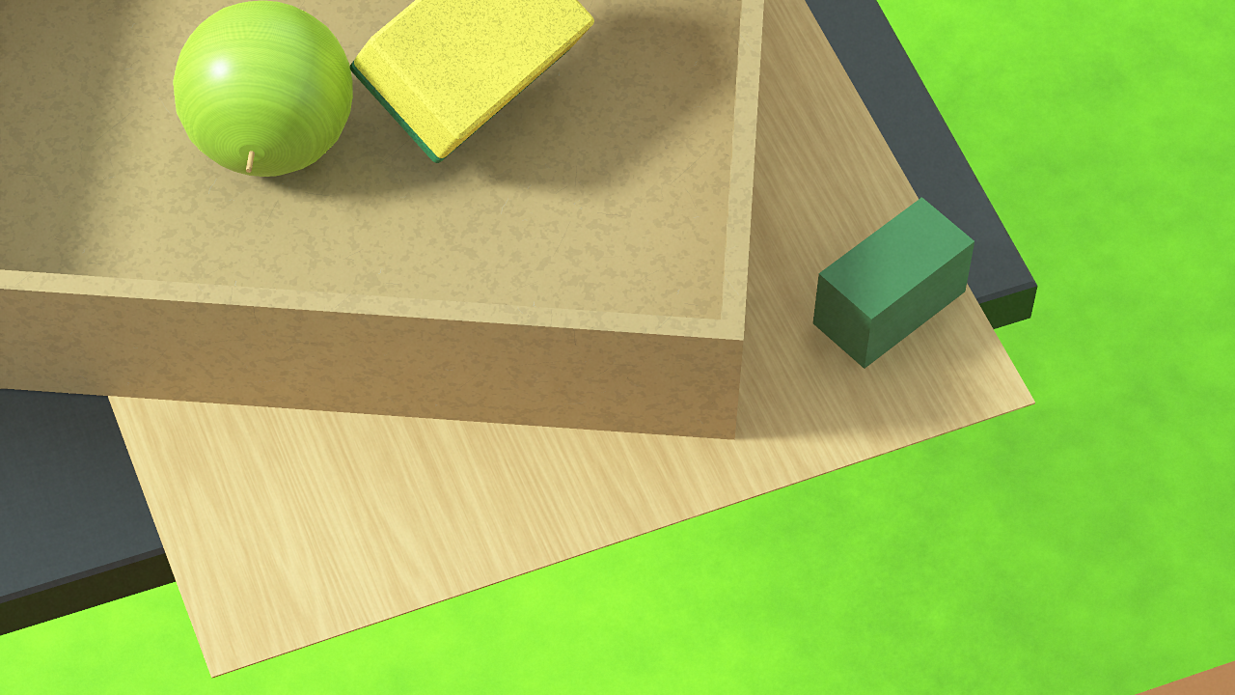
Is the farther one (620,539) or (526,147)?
(526,147)

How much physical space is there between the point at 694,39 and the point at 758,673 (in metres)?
0.96

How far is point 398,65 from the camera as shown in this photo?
136.1cm

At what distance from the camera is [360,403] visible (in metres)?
1.34

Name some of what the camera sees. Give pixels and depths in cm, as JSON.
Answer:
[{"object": "block", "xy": [892, 282], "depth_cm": 134.1}]

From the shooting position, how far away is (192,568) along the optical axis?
4.252 feet

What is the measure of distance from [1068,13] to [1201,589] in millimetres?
592

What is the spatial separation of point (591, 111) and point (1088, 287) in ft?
3.90

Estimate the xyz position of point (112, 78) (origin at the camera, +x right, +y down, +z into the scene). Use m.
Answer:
(-0.237, -0.126, 1.445)

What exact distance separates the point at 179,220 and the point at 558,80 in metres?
0.19

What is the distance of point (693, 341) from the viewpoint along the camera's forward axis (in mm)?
1280

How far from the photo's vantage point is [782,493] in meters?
2.43

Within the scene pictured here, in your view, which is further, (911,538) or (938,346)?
(911,538)

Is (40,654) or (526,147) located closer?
(526,147)

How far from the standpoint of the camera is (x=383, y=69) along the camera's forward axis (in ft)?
4.49

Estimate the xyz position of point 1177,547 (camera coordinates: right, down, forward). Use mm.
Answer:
(438, 157, 2411)

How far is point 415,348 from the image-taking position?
1.30m

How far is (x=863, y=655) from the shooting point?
2350mm
